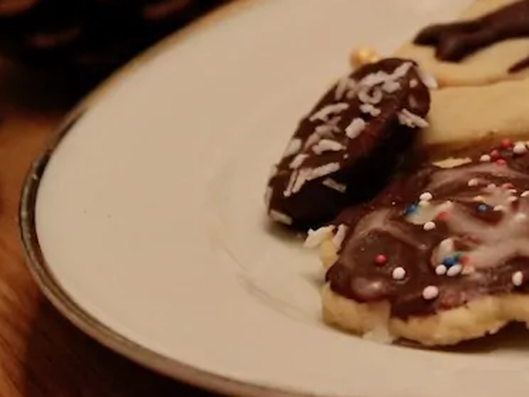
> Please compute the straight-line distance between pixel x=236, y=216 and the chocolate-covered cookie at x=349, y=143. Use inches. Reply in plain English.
distance from pixel x=236, y=216 to the chocolate-covered cookie at x=349, y=143 is roughly 1.1 in
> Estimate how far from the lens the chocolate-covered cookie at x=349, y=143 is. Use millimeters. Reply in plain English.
Measured from the camera, the chocolate-covered cookie at x=349, y=143 is 351 mm away.
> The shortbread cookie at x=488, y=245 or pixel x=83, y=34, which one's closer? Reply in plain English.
Of pixel x=83, y=34 and the shortbread cookie at x=488, y=245, nearest the camera position is the shortbread cookie at x=488, y=245.
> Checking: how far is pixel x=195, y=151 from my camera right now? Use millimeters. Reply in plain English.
The z-distance from the camera to pixel x=195, y=151 is 377 mm.
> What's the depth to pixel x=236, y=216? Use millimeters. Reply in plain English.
From where the picture was taken, pixel x=236, y=216 is about 361 mm away.
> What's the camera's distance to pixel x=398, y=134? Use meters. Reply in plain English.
From where the picture was taken, pixel x=398, y=134 is about 0.352 m away.
